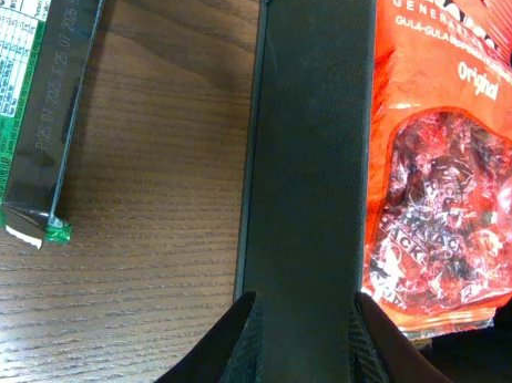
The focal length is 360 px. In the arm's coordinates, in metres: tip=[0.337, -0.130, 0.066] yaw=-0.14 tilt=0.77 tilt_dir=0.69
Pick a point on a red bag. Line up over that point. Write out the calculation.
Red bag: at (451, 237)
Going straight down, the gripper lands at: (204, 270)
Gap right in the image ≈ 0.072 m
Gap up in the image ≈ 0.017 m
Image right, in the arm's axes = (cos(yaw), sin(yaw)) = (cos(-0.14), sin(-0.14)) = (0.990, -0.140)
Image up, in the arm's axes = (-sin(yaw), cos(yaw)) = (0.140, 0.990)
Move = gap right × image right + gap up × image up = 0.072 × (0.990, -0.140) + 0.017 × (0.140, 0.990) = (0.074, 0.007) m
New position = tip + move = (0.337, -0.130) + (0.074, 0.007) = (0.411, -0.123) m
Length of the move = √(0.074² + 0.007²) = 0.074 m
Lined up before the move (within 0.02 m)? 0.074 ≥ 0.02, so no
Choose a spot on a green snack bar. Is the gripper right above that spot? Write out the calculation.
Green snack bar: at (6, 165)
Going straight down, the gripper lands at: (204, 270)
Gap right in the image ≈ -0.070 m
Gap up in the image ≈ 0.040 m
Image right, in the arm's axes = (cos(yaw), sin(yaw)) = (cos(-0.14), sin(-0.14)) = (0.990, -0.140)
Image up, in the arm's axes = (-sin(yaw), cos(yaw)) = (0.140, 0.990)
Move = gap right × image right + gap up × image up = -0.070 × (0.990, -0.140) + 0.040 × (0.140, 0.990) = (-0.064, 0.049) m
New position = tip + move = (0.337, -0.130) + (-0.064, 0.049) = (0.273, -0.081) m
Length of the move = √((-0.064)² + 0.049²) = 0.081 m
Lined up (within 0.02 m)? 0.081 ≥ 0.02, so no
